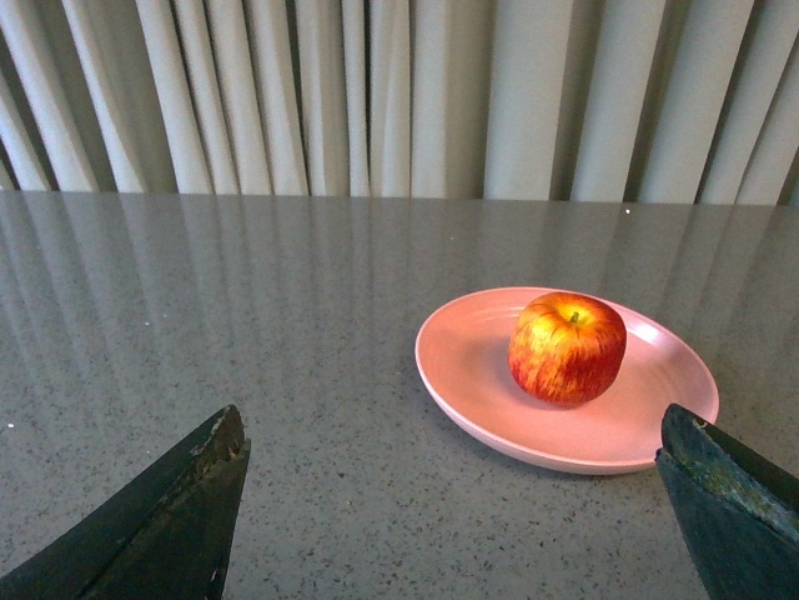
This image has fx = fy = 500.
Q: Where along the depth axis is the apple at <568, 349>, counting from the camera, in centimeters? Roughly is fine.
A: I'd estimate 29 centimeters.
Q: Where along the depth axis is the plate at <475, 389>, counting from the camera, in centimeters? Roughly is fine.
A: I'd estimate 34 centimeters.
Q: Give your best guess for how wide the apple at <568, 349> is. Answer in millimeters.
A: About 67 millimeters across.
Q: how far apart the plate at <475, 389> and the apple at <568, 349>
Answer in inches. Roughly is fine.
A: Somewhere around 3 inches.
